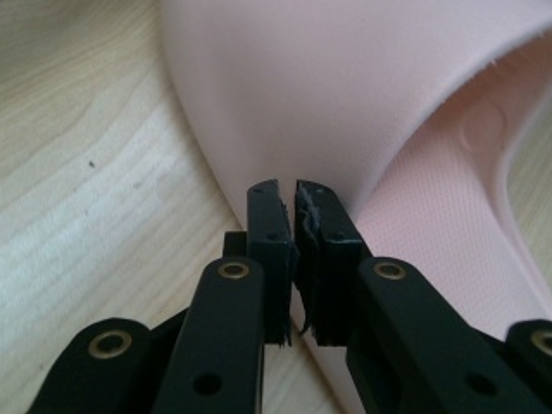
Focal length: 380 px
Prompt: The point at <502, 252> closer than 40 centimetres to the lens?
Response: yes

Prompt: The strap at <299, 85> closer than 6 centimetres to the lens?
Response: no

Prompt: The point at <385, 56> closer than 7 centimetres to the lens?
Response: no

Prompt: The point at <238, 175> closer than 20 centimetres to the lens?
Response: yes

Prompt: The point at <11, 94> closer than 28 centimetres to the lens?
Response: yes

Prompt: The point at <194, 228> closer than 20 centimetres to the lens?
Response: yes

